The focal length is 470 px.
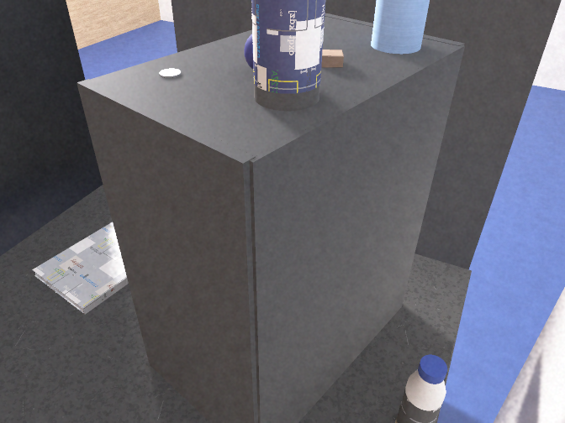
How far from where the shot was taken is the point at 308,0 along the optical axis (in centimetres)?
33.9

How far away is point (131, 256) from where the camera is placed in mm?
536

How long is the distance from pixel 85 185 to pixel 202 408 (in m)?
0.71

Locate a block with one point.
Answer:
[332, 58]

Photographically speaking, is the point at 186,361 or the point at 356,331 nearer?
the point at 186,361

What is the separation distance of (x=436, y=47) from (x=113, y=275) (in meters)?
0.62

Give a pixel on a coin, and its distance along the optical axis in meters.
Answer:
[170, 73], 0.446 meters

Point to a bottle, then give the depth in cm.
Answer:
(424, 392), 53.9 cm

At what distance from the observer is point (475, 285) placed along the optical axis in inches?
74.86

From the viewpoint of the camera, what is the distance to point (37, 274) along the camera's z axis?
31.99 inches

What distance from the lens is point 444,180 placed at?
107.2 centimetres

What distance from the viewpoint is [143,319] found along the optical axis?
610 mm

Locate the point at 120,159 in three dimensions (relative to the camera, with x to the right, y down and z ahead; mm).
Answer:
(-152, -49, 440)

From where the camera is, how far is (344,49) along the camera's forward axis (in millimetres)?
513

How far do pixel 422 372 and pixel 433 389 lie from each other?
0.03 m

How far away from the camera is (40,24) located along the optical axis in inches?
35.66

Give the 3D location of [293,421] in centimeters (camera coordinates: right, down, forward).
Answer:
(1.3, 26.9, 60.1)

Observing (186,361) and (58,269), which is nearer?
(186,361)

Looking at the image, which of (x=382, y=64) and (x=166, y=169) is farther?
(x=382, y=64)

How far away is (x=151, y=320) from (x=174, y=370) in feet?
0.27
